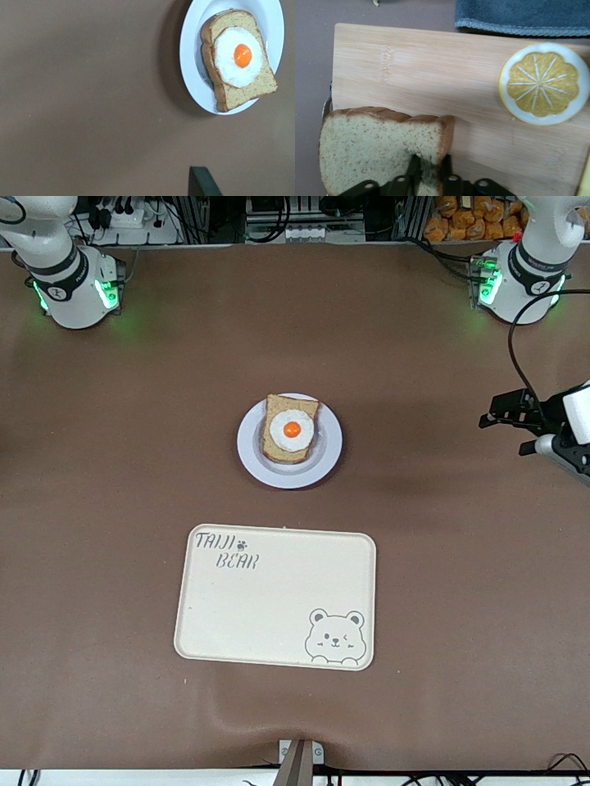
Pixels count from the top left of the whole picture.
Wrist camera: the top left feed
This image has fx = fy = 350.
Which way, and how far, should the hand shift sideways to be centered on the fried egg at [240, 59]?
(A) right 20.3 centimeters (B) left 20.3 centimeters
(A)
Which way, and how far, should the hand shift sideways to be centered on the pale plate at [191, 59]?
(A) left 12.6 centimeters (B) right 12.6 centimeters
(B)
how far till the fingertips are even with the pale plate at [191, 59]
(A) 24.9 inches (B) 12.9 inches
(B)
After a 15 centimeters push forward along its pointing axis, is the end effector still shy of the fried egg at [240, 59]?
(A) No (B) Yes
(B)
